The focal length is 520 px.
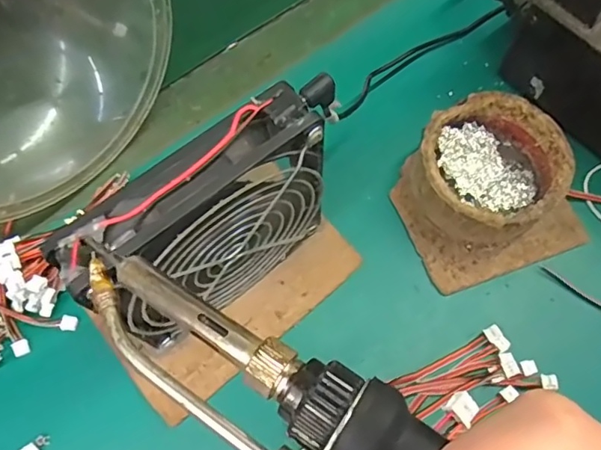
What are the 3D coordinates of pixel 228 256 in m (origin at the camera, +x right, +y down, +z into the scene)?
(-0.035, 0.015, 0.251)

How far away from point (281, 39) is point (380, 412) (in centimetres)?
31.9

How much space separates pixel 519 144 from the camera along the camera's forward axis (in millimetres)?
336

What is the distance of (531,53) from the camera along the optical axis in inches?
12.93

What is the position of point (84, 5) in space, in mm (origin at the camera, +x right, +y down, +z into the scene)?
(-122, -124, 296)

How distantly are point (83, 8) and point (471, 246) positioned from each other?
266 mm

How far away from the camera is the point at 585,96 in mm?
317

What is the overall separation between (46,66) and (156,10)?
0.082m

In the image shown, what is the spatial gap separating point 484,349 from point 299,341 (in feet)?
0.345

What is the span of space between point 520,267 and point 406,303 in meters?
0.074

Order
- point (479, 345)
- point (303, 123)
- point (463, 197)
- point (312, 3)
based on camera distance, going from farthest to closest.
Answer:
point (312, 3) → point (463, 197) → point (479, 345) → point (303, 123)

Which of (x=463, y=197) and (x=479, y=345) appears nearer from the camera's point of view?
(x=479, y=345)

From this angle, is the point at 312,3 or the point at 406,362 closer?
the point at 406,362

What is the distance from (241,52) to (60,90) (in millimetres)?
125

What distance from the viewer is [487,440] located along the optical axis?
0.097 m

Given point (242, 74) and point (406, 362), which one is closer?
point (406, 362)

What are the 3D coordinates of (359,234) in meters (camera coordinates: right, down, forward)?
(0.037, 0.006, 0.323)

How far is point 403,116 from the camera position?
0.357m

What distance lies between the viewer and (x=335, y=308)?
0.307 meters

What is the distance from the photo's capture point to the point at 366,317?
305 millimetres

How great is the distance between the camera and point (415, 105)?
361 mm

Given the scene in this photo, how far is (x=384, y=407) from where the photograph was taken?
0.114 metres

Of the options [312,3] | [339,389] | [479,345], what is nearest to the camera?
[339,389]
